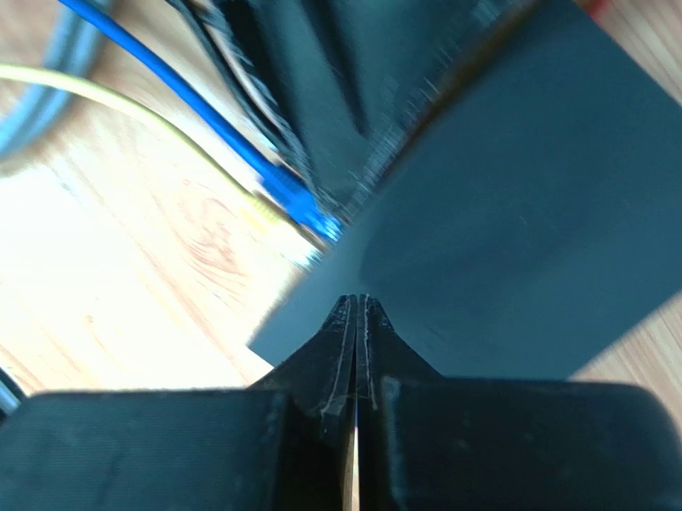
1. what depth is the blue-cabled plug seen at [310, 218] at
No need to be exact.
Roughly 174mm from the viewpoint.
2. closest to cam between the point at [398, 241] and the point at [472, 42]?
Going with the point at [472, 42].
3. Of the point at [656, 120] and the point at [263, 366], which has the smaller depth?
Pretty sure it's the point at [656, 120].
4. The point at [653, 94] — depth? No need to be exact.
It's roughly 121mm from the lens.
